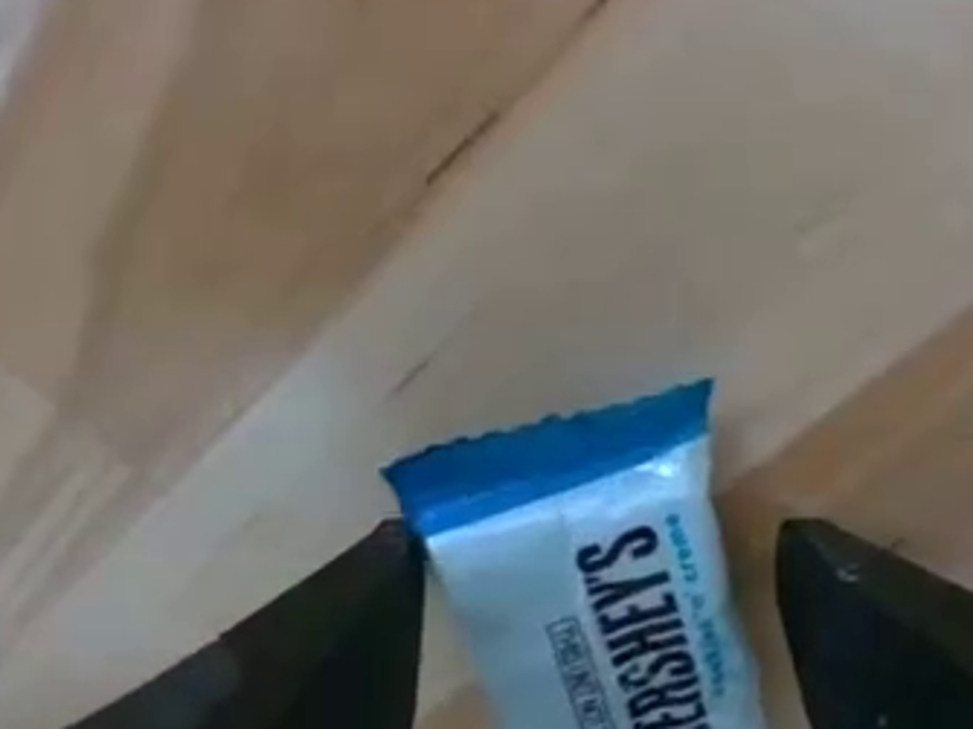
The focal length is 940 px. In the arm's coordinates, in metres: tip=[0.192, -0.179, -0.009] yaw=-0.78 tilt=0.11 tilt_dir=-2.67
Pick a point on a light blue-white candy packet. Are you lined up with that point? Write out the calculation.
Light blue-white candy packet: at (608, 692)
Where the gripper would land: (609, 559)
Offset right in the image ≈ 0.000 m
Offset up in the image ≈ -0.008 m
Image right, in the arm's axes = (cos(yaw), sin(yaw)) = (cos(-0.78), sin(-0.78)) = (0.711, -0.703)
Image up, in the arm's axes = (-sin(yaw), cos(yaw)) = (0.703, 0.711)
Move = offset right * image right + offset up * image up = 0.000 * (0.711, -0.703) + (-0.008) * (0.703, 0.711) = (-0.006, -0.006) m
New position = tip + move = (0.192, -0.179) + (-0.006, -0.006) = (0.186, -0.185) m
Distance to move = sqrt((-0.006)^2 + (-0.006)^2) = 0.008 m
Lined up (within 0.02 m)? 0.008 < 0.02, so yes
